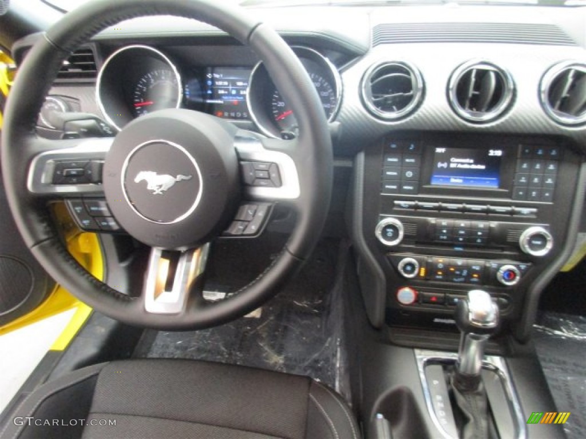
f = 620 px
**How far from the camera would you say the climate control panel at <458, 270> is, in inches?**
Approximately 37.4 inches.

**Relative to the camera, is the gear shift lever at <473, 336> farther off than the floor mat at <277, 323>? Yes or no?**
No.

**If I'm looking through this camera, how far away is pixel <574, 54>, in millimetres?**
Approximately 876 millimetres.

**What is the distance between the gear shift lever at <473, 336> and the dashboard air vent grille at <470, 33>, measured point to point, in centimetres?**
Approximately 43.4 centimetres.

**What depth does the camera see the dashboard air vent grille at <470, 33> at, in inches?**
Approximately 35.6 inches.

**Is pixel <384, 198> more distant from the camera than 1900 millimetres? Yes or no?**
No.

